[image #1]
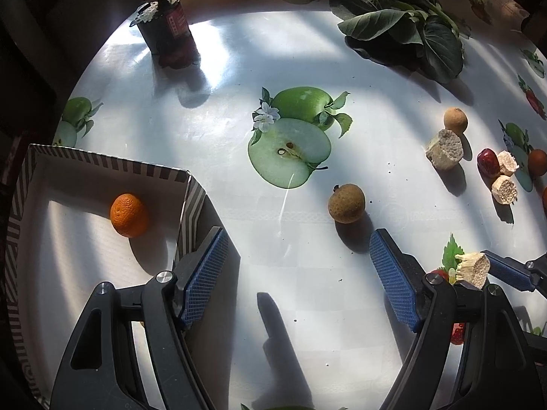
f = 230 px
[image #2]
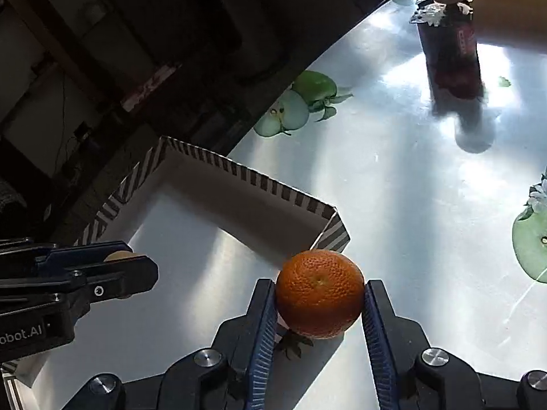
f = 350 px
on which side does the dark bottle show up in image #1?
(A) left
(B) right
(A) left
